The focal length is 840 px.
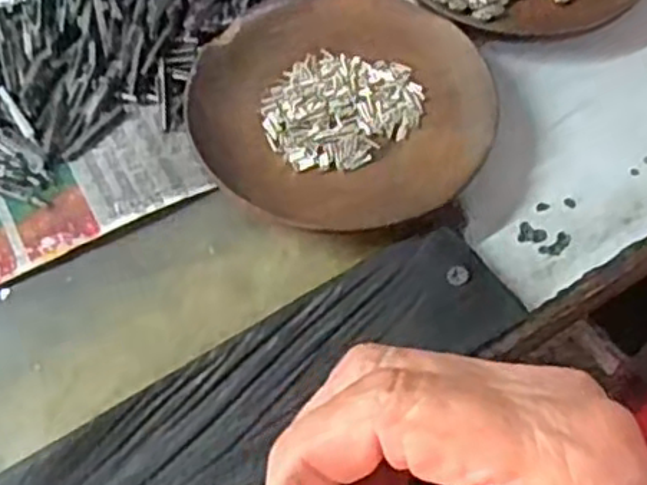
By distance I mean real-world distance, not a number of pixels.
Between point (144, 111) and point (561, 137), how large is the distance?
0.167 m

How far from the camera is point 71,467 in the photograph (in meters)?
0.262

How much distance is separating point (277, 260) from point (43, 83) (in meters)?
0.126

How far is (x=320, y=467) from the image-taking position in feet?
0.550

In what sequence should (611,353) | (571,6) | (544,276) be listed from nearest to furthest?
(544,276) < (571,6) < (611,353)

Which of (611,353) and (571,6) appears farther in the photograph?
(611,353)

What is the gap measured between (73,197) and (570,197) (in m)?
0.188

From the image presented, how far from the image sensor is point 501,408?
6.34 inches

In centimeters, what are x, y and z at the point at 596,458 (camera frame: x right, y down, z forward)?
(5.1, 4.0, 15.5)

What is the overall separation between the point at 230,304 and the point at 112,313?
4.2 cm

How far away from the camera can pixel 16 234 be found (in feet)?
1.039

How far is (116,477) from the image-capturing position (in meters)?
0.261

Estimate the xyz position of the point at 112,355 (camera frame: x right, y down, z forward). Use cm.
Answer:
(-7.2, 3.9, 28.9)

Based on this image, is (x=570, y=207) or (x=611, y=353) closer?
(x=570, y=207)

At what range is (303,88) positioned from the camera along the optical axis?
32.9 cm

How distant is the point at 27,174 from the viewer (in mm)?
326

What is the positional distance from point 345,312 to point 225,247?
0.054 meters

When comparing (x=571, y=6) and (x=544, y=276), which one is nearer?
(x=544, y=276)

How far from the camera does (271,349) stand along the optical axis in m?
0.277

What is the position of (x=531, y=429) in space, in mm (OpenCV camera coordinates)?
(40, 36, 158)

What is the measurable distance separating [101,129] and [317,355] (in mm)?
133

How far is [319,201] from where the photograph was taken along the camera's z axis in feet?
0.992

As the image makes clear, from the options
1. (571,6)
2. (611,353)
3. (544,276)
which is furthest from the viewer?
(611,353)
